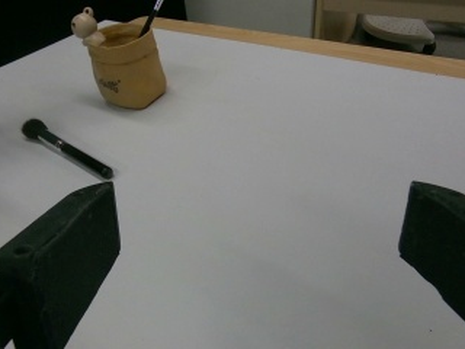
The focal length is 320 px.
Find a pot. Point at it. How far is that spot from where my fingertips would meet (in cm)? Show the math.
Where the fingertips would meet: pixel (255, 192), depth ≈ 11.2 cm
Pot: pixel (125, 66), depth ≈ 33.9 cm
Forward = object depth − fingertip depth = 33.9 − 11.2 = 22.7 cm
Right of the fingertips ≈ -12.2 cm
Down from the fingertips ≈ -12.3 cm
Distance = √(forward² + right² + down²) = √(22.7² + (-12.2)² + (-12.3)²) = 28.6 cm
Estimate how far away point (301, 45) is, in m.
0.502
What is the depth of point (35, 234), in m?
0.065
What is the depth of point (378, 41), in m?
1.790
